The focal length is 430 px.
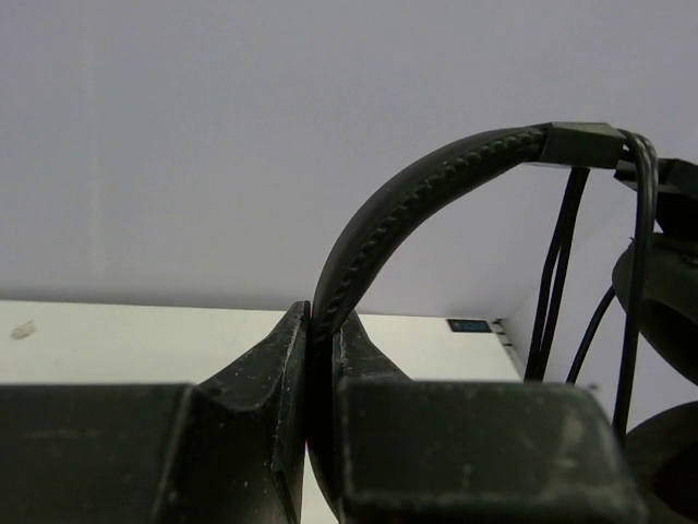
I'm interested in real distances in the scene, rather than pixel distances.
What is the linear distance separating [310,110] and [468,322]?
1.931 feet

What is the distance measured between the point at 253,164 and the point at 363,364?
0.480m

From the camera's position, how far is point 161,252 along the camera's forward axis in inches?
23.82

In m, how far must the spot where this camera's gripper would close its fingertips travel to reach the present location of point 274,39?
0.383

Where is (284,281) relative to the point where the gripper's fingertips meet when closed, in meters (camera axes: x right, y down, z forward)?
(-0.088, 0.008, 0.556)

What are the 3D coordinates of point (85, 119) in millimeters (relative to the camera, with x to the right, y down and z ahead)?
(-269, -154, 447)

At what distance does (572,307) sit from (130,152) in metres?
0.794

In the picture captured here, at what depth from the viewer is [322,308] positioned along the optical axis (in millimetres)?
117

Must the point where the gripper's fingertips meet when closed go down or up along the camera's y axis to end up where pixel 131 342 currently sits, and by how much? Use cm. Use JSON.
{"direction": "down", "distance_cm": 9.3}

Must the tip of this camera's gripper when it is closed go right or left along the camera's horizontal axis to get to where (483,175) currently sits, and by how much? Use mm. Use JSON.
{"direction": "right", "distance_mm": 43}

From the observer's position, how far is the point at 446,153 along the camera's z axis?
115 millimetres

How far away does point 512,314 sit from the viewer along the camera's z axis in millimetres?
952

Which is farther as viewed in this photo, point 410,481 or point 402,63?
point 402,63

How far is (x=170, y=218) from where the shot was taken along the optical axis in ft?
1.855

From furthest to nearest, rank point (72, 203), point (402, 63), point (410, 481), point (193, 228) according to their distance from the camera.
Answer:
1. point (193, 228)
2. point (72, 203)
3. point (402, 63)
4. point (410, 481)

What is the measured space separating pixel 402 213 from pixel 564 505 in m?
0.090

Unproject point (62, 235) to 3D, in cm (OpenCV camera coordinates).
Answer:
(-35.8, -4.0, 54.5)

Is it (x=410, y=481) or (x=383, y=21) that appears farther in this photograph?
(x=383, y=21)

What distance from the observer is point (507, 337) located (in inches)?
36.97

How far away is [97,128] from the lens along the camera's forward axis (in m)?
0.456

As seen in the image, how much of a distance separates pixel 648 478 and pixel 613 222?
2.406ft

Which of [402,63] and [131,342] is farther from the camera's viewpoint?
[131,342]

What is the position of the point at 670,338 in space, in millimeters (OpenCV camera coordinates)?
(131, 29, 169)

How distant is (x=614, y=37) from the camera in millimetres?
518

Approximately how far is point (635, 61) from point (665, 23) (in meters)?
0.046

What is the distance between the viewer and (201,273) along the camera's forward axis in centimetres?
65.2

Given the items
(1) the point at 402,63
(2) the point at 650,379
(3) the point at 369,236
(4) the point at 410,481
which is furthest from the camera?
(2) the point at 650,379
